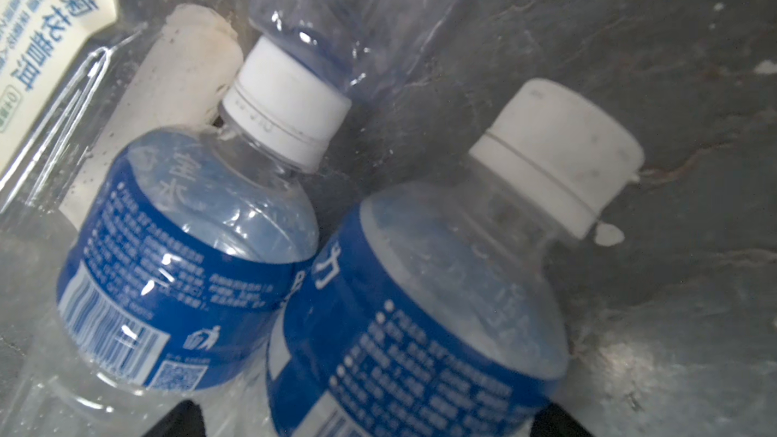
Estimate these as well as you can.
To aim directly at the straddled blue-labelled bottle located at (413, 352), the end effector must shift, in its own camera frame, up.
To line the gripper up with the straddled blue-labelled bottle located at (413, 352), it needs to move 0.9 centimeters to the right.
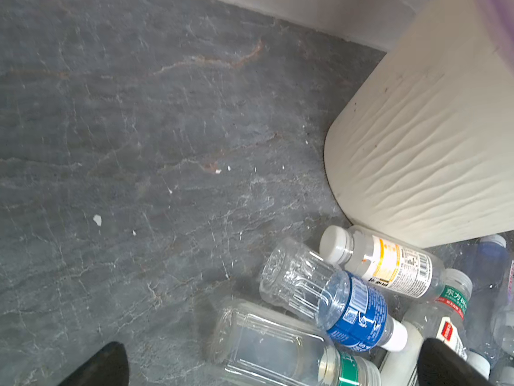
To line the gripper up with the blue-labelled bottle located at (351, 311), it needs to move 7.6 centimeters to the right.
